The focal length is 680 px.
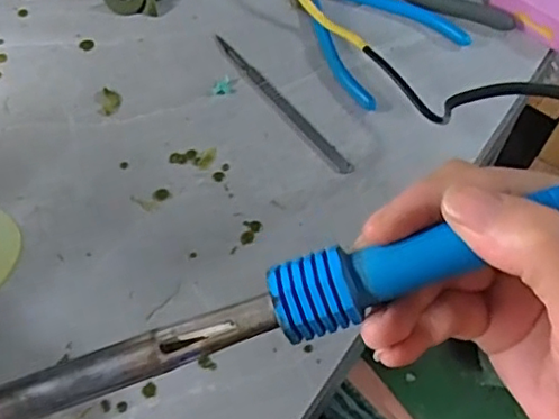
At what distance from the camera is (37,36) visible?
47.2 cm

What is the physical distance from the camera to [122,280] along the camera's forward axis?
0.380 meters

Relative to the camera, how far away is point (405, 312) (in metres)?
0.210

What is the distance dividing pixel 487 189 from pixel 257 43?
315 mm

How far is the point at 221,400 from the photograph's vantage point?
34.7 cm

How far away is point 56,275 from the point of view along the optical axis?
379mm

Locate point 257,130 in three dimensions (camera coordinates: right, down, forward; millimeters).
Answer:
(-14, -51, 436)

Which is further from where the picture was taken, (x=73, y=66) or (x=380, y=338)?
(x=73, y=66)

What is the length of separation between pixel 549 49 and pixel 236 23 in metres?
0.235

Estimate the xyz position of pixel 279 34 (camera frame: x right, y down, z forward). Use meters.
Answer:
(0.000, -0.127, 0.487)

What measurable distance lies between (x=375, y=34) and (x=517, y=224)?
13.08 inches

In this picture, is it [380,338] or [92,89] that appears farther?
[92,89]

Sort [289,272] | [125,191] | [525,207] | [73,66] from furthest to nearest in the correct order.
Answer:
[73,66]
[125,191]
[289,272]
[525,207]

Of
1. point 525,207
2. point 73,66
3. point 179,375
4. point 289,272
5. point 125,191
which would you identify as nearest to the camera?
point 525,207

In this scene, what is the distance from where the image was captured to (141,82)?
452mm

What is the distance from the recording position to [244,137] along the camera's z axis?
1.421 ft

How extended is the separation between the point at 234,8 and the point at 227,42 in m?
0.037

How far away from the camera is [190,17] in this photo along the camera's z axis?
48.9 cm

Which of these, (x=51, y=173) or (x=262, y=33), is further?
(x=262, y=33)

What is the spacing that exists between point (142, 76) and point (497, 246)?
0.323 m

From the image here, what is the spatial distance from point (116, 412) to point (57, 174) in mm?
151

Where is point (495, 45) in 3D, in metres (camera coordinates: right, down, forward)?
(0.160, -0.122, 0.493)

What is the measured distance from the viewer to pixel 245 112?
44.4 cm
